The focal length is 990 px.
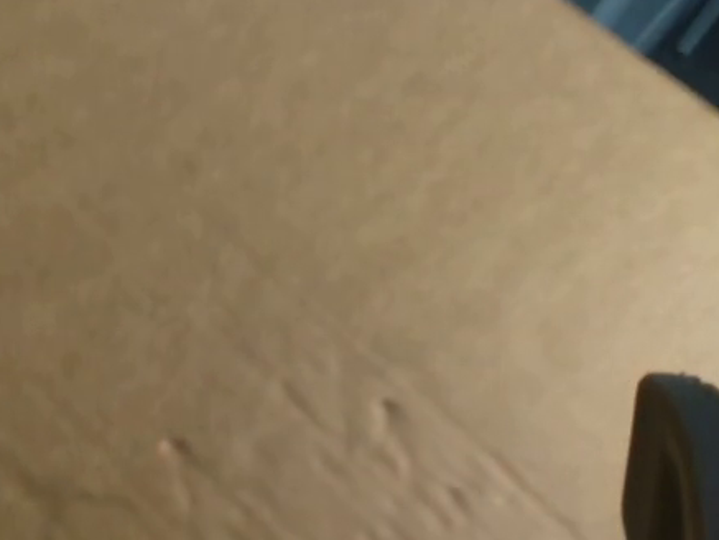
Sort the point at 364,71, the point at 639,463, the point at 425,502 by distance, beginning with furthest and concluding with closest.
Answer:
1. the point at 364,71
2. the point at 425,502
3. the point at 639,463

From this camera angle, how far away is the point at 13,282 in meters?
0.16

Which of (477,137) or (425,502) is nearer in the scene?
(425,502)

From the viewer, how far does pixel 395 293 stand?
0.19 meters

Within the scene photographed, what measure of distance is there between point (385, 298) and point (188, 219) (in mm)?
39

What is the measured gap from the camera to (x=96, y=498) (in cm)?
14.0

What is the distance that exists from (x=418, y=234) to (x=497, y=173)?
0.03 m

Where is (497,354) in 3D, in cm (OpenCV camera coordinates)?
(2.6, 1.6, 18.7)

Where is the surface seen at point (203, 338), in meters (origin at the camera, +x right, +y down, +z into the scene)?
(-0.026, 0.011, 0.164)

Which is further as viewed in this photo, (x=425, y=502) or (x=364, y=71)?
(x=364, y=71)

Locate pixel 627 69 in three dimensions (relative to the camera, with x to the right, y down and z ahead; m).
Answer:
(0.072, -0.054, 0.268)

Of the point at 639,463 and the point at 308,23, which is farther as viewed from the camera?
the point at 308,23

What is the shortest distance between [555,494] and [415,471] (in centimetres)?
2.6

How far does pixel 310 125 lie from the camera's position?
0.677 feet

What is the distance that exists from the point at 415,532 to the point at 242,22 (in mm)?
119

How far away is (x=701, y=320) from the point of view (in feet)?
0.71

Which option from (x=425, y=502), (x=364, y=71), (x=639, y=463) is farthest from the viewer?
(x=364, y=71)

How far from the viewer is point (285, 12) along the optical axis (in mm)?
227

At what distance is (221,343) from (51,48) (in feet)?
0.24

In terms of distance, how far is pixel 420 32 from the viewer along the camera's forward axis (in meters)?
0.24

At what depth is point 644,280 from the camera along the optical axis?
217 millimetres

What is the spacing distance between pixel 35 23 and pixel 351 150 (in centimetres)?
6.8

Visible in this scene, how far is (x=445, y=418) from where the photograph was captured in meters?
0.17
